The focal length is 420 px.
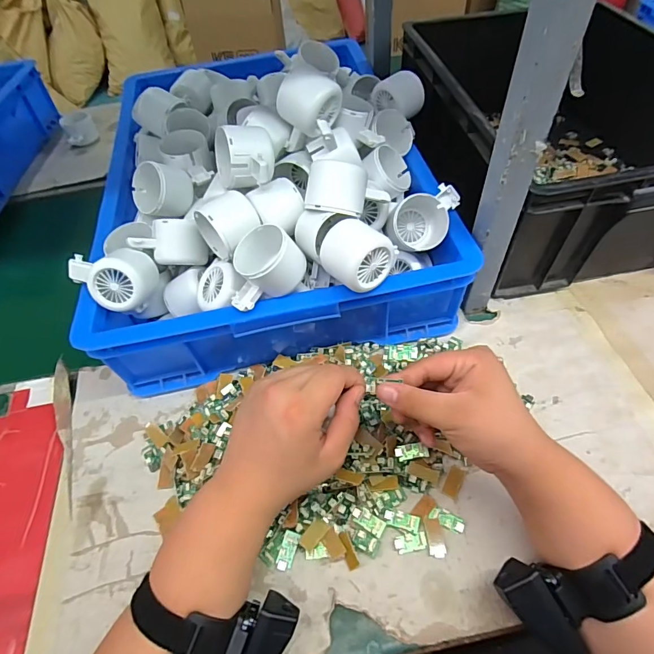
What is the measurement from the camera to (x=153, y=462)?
443 millimetres

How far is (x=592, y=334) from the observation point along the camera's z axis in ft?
1.650

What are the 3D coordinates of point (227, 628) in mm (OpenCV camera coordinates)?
(-72, 217, 301)

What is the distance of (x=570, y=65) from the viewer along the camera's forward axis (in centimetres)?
29.8

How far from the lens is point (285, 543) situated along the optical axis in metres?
0.383

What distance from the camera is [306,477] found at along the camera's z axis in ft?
1.031

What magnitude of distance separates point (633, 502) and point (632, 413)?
9.5 cm

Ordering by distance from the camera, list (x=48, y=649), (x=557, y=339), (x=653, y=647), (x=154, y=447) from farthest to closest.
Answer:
1. (x=557, y=339)
2. (x=154, y=447)
3. (x=48, y=649)
4. (x=653, y=647)

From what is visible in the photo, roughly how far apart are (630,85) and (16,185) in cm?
108.0

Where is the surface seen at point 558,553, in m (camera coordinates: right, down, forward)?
(0.173, 0.169, 0.311)

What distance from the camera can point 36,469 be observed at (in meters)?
0.450

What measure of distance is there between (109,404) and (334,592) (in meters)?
0.322

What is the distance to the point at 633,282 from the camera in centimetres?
54.4

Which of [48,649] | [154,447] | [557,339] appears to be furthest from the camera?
[557,339]

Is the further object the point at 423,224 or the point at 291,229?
the point at 423,224

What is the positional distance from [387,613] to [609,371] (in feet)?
1.154

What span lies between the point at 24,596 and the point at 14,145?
2.511 feet

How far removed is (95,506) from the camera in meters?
0.424

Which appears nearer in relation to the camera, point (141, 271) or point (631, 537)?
point (631, 537)

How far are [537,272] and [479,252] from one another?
153 mm

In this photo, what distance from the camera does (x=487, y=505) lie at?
397 millimetres

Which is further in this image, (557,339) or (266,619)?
(557,339)

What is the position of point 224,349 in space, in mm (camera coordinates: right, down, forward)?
(-122, 26, 495)
